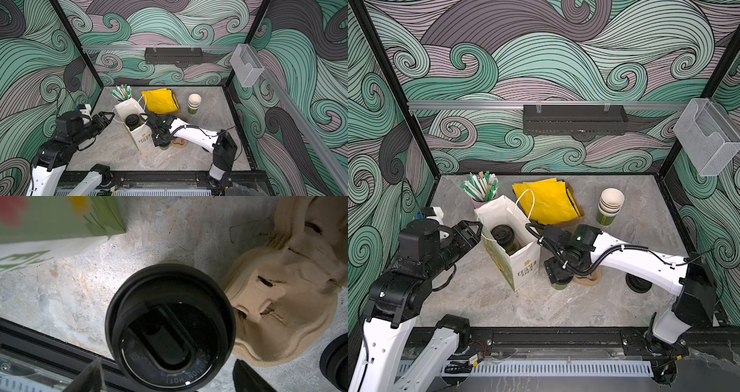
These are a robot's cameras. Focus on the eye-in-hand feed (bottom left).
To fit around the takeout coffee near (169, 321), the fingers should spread 3.1 inches.
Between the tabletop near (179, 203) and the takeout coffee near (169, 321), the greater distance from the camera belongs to the tabletop.
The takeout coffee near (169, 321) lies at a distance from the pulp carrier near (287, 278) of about 5.3 inches.
